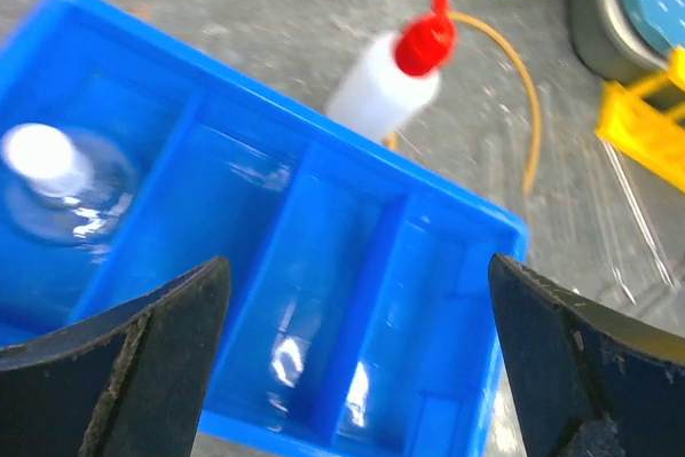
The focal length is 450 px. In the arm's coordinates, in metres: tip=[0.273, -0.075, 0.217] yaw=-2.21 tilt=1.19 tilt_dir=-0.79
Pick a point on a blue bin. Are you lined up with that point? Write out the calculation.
Blue bin: pixel (359, 361)
Where the gripper would land if it went straight down: (263, 305)
Offset right in the picture ≈ 0.055 m
Offset up in the picture ≈ -0.037 m
Picture right, in the arm's axes = (cos(yaw), sin(yaw)) = (cos(-2.21), sin(-2.21)) = (-0.597, -0.803)
Picture up, in the arm's axes = (-sin(yaw), cos(yaw)) = (0.803, -0.597)
Move = offset right × picture right + offset up × picture up = 0.055 × (-0.597, -0.803) + (-0.037) × (0.803, -0.597) = (-0.063, -0.022) m
Target = tip + move = (0.273, -0.075) + (-0.063, -0.022) = (0.210, -0.097) m
Distance to move = √((-0.063)² + (-0.022)²) = 0.067 m
Lined up (within 0.02 m)? 0.067 ≥ 0.02, so no
